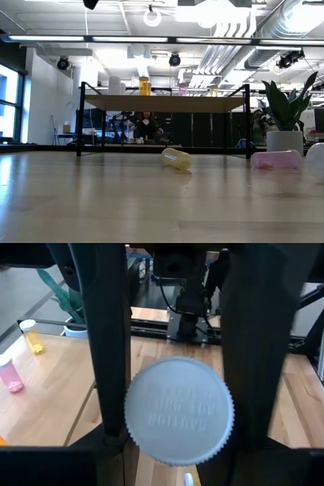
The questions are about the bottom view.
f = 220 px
the white cap @ (178, 410)_width	0.03m
the white cap @ (178, 410) depth estimate	0.06m
